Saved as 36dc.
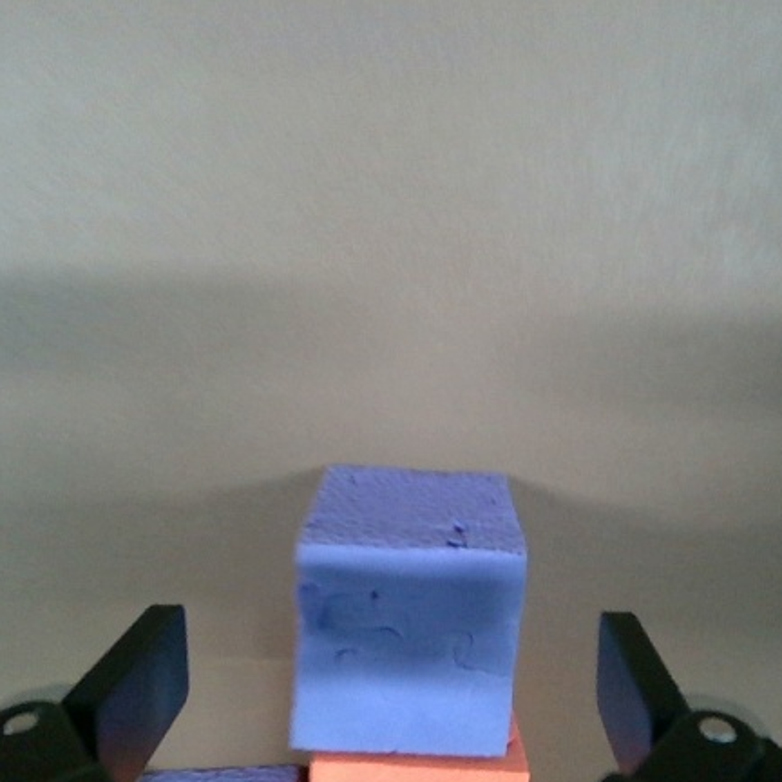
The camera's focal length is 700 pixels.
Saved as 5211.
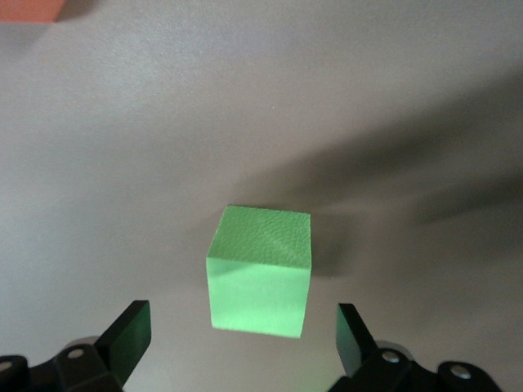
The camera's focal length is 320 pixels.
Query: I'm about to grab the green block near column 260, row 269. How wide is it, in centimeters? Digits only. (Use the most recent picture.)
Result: 6.1
